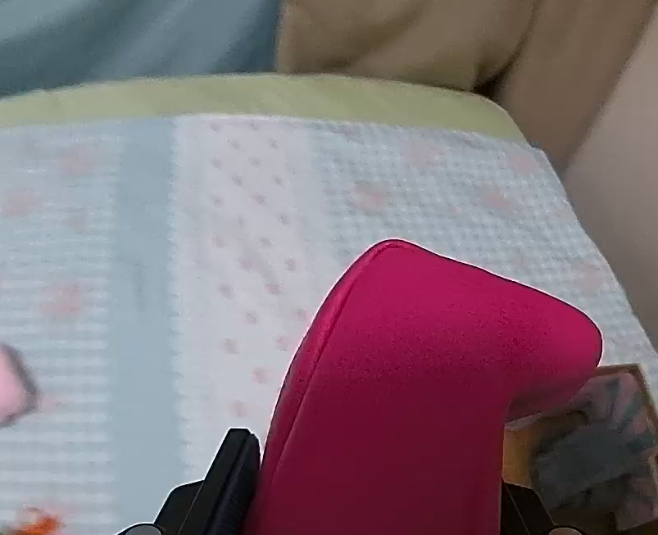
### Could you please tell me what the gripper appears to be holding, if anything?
It appears to be holding a bright pink, smooth fabric-like item.

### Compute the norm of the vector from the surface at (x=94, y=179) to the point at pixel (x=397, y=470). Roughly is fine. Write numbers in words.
fifty-five centimetres

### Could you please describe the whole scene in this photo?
A bright pink, smooth fabric-like item is in the foreground, in front of a bed or similar surface covered with a pale blue and white patterned cloth. Blue and tan fabric can be seen at the back, and an open box with cloth-like contents is at the lower right. Small parts of a pink object and an orange object show at the left edge.

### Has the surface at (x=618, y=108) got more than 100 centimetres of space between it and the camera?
no

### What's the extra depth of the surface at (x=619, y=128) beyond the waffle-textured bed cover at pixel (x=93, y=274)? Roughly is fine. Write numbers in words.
twenty-six centimetres

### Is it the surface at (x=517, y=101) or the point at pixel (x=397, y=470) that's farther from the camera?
the surface at (x=517, y=101)

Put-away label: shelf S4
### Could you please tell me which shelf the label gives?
Shelf S4

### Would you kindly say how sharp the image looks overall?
Somewhat soft and grainy

